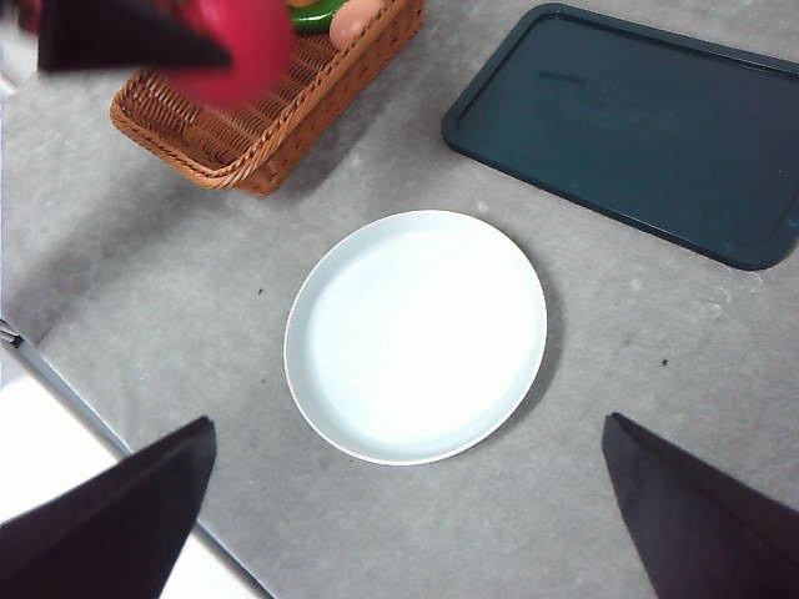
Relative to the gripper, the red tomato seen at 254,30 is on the left.
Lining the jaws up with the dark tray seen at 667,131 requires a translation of 185 millimetres to the right and 36 millimetres up.
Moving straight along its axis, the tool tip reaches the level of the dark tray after 318 millimetres.
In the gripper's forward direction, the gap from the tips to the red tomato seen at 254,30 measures 172 millimetres.
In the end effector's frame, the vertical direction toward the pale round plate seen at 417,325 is down.
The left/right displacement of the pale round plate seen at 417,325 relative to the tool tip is 5 millimetres to the right.
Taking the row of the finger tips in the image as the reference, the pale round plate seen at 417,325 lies above it.
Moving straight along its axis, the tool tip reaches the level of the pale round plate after 260 millimetres.
